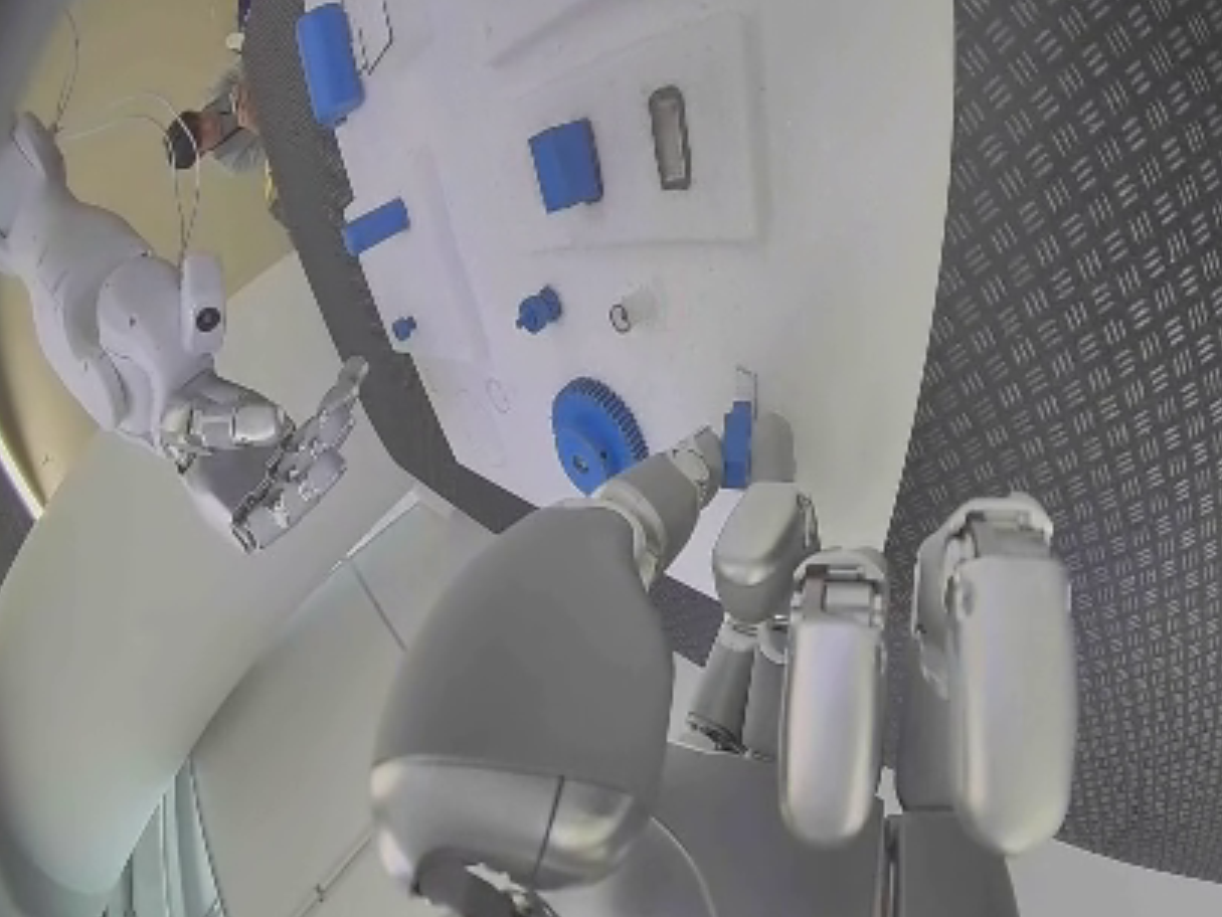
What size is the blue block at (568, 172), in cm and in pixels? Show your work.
Physical span ≈ 2.2 cm
Edges: (558, 128), (576, 204)
Apparent span = √((576 - 558)² + (204 - 128)²) = 78 px
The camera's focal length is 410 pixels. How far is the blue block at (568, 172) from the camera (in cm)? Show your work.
Depth = focal length × physical span / apparent span = 410 × 2.2 / 78 = 11.6 cm
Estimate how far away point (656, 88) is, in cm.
9.9
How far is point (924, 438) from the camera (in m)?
0.124
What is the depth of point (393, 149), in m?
0.180
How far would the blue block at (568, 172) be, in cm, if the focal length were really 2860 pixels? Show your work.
Depth = focal length × physical span / apparent span = 2860 × 2.2 / 78 = 80.7 cm
